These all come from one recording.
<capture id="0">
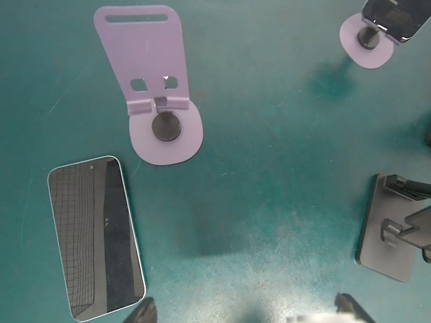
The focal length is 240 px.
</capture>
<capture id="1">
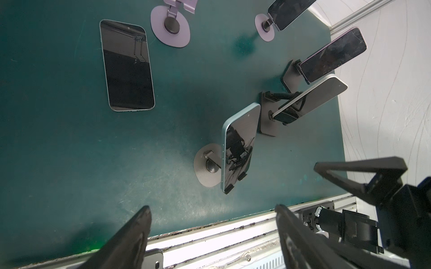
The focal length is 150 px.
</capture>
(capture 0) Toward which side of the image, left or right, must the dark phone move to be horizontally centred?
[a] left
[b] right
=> [b] right
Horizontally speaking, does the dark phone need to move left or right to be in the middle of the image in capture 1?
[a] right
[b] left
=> [b] left
